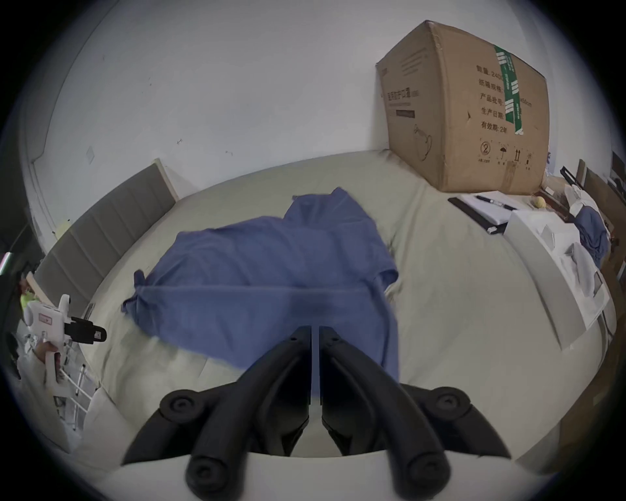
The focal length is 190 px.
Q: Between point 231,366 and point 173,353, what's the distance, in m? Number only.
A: 0.130
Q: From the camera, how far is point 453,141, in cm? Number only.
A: 33.4
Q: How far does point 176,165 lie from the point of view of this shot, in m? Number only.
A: 0.996
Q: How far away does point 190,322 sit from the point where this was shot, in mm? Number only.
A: 245
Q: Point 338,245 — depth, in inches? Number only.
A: 12.6
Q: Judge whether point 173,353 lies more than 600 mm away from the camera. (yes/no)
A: No
